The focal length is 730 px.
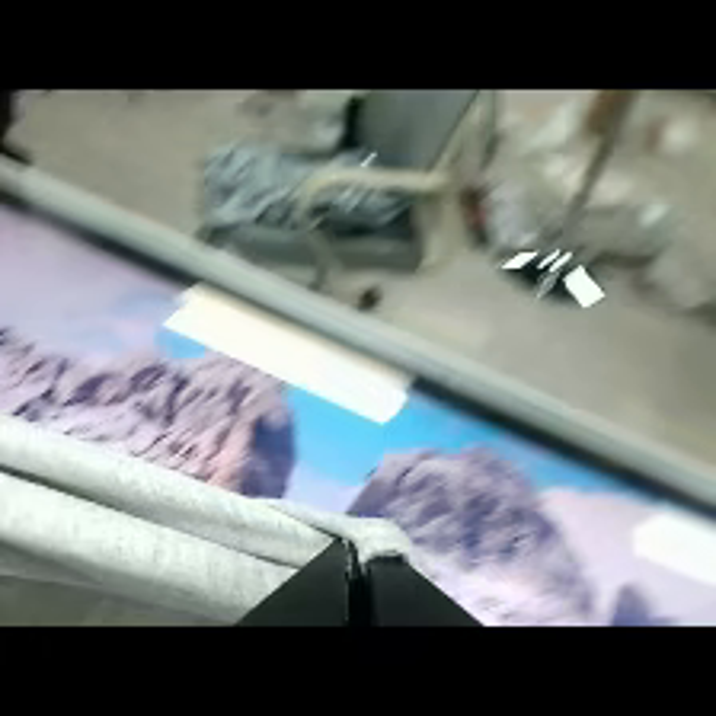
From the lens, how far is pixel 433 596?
0.16 meters
